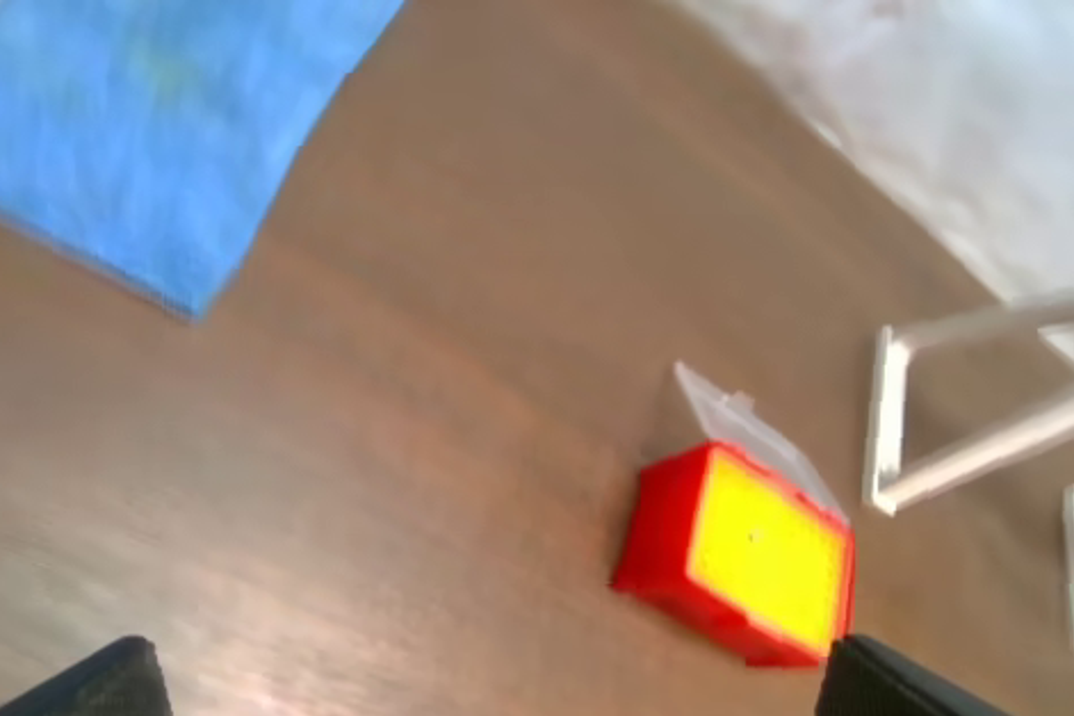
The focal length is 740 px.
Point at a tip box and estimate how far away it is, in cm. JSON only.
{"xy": [742, 555], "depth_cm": 39.3}
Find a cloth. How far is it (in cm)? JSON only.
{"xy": [83, 115], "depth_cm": 33.8}
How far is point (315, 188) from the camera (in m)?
0.393
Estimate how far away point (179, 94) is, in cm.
36.4
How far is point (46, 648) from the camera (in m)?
0.274
